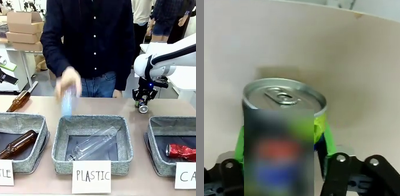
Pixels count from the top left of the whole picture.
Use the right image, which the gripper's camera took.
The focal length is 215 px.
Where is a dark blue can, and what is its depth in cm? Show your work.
Pixel: (279, 118)
Endpoints: (244, 142), (314, 143)
Span in pixels = √((314 - 244)² + (143 - 142)²) = 70 px
Actual span ≈ 3.5 cm
Distance = focal length × actual span / span in pixels = 215 × 3.5 / 70 = 10.8 cm
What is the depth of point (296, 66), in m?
0.144
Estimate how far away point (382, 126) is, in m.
0.159
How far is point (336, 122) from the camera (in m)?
0.160
